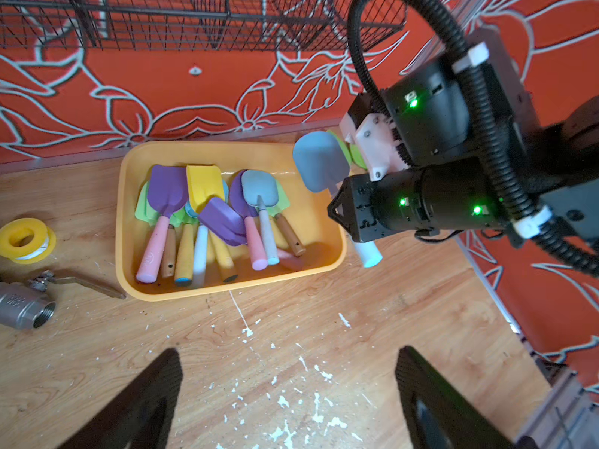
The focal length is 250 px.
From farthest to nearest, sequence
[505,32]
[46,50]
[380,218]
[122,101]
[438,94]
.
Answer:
[505,32] > [122,101] > [46,50] > [380,218] > [438,94]

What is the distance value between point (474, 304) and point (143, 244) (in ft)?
2.223

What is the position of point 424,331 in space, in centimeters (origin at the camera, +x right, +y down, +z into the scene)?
(24.4, 19.6, 51.7)

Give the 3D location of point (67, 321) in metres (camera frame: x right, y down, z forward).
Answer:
(-0.320, 0.125, 0.334)

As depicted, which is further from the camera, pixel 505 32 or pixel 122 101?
pixel 505 32

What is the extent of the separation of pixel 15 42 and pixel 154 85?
16.1 centimetres

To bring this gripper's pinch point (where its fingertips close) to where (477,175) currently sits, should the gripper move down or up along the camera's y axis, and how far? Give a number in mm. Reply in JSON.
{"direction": "up", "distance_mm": 81}

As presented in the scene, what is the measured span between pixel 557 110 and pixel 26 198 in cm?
95.2

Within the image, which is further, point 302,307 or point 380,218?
point 302,307

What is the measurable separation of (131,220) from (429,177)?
1.352 ft

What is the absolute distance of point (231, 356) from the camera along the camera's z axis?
0.386 metres

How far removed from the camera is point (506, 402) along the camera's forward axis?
1.678ft

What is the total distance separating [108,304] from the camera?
1.172 ft

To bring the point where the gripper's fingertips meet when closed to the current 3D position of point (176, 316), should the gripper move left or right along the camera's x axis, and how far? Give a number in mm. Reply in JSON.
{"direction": "left", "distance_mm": 184}

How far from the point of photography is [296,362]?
414 mm

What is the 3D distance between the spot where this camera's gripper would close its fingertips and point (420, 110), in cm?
17.2

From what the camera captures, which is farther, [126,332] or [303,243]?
[303,243]

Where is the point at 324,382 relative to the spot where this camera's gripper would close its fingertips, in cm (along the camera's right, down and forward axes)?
(4.4, 19.0, 32.0)

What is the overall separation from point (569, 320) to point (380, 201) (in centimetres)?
62.0

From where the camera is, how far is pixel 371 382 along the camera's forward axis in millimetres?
442

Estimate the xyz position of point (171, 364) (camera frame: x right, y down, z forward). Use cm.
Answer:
(-4.6, 4.7, 9.0)

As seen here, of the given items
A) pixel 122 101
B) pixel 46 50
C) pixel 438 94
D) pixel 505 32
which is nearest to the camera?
pixel 438 94

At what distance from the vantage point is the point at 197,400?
35.0cm

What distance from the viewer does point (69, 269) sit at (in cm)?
35.6

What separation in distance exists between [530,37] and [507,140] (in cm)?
55.6

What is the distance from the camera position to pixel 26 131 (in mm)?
372

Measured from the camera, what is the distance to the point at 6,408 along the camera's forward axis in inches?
11.22
